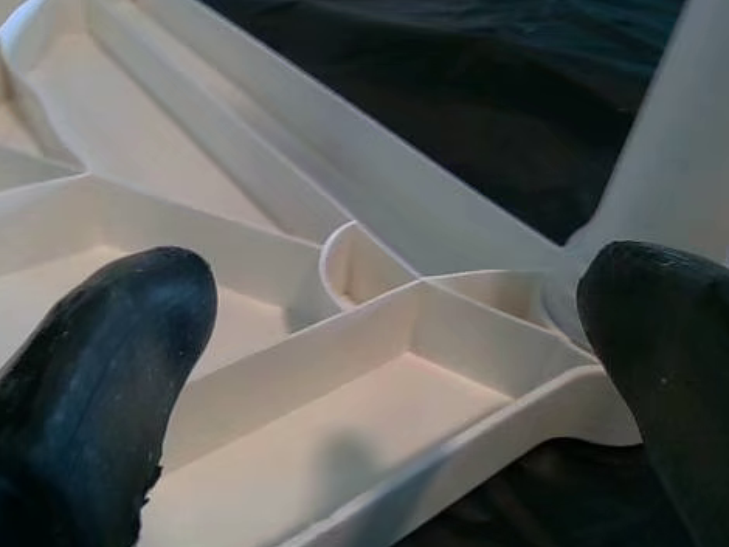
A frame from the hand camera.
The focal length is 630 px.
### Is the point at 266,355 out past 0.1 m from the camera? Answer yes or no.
yes

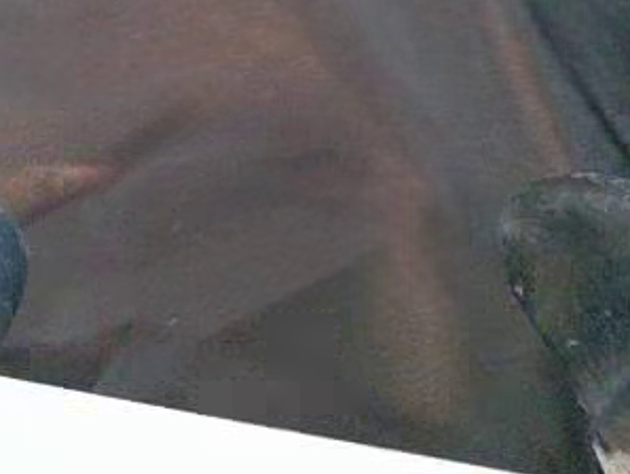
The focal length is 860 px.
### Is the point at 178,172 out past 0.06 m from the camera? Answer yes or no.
yes

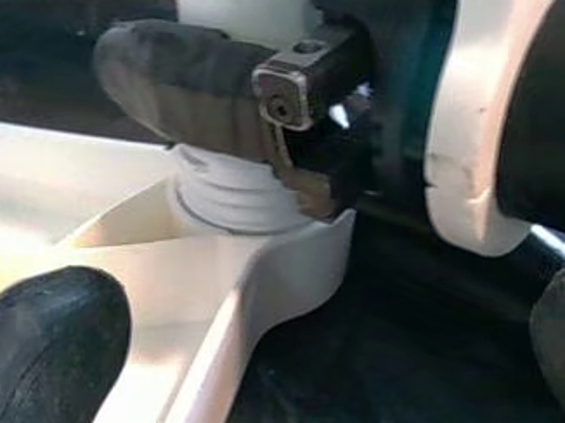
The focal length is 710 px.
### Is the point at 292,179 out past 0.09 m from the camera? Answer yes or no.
yes

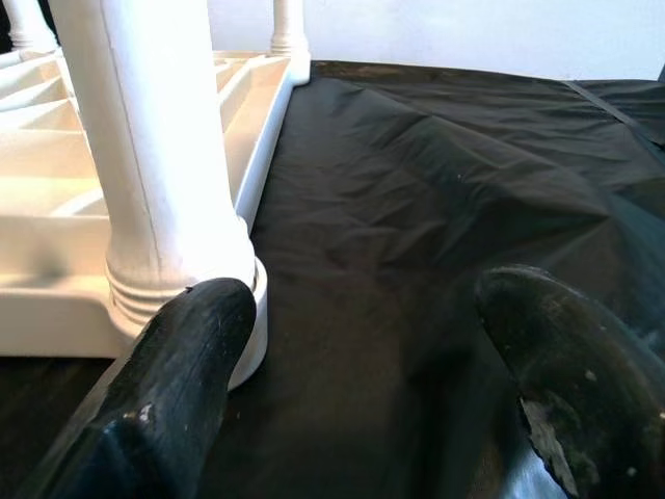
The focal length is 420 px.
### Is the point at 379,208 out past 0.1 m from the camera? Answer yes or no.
yes

